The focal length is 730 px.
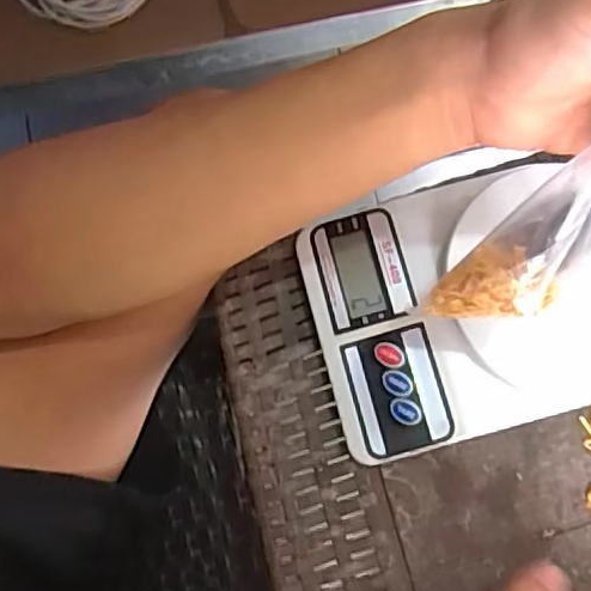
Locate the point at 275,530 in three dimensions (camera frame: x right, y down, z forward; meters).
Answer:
(-0.009, 0.118, 0.381)

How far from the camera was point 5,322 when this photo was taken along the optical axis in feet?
1.113

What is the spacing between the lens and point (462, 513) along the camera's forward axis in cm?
37.1

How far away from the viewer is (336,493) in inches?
15.01

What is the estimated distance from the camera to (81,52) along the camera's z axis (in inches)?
23.91

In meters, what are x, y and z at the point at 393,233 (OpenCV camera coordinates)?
(0.052, -0.033, 0.381)

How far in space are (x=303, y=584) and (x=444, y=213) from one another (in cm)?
19.9

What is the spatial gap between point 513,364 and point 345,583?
0.137 meters

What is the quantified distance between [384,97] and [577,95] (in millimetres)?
69

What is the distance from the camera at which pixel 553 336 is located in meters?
0.359

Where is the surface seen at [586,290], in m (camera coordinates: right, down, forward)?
(0.146, -0.003, 0.355)

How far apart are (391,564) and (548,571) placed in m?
0.076

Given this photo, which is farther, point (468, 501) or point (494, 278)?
point (468, 501)

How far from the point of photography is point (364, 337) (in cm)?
37.5

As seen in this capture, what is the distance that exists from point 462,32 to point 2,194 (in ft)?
0.683

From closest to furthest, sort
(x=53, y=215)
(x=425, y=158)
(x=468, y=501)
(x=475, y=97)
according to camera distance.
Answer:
(x=475, y=97) < (x=425, y=158) < (x=53, y=215) < (x=468, y=501)

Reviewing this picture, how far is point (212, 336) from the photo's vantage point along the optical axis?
543mm

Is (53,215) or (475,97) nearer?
(475,97)

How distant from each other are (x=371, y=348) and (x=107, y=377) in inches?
5.49

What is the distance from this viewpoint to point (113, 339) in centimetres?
38.1

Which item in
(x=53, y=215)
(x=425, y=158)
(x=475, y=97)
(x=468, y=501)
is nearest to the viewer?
(x=475, y=97)

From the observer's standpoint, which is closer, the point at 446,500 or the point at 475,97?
the point at 475,97

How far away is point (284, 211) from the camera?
0.297 meters
